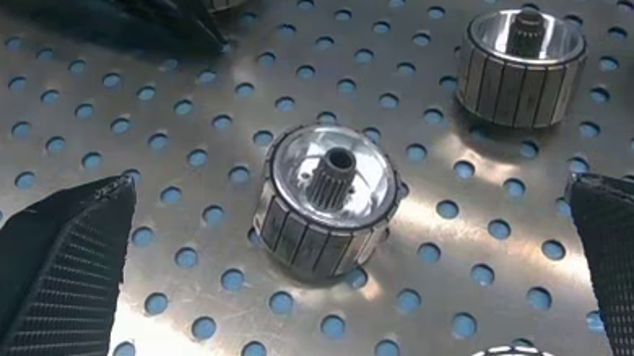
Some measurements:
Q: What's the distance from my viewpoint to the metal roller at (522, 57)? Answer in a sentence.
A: The distance between the camera and the metal roller at (522, 57) comes out to 0.205 metres.
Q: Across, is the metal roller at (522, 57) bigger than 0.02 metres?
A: yes
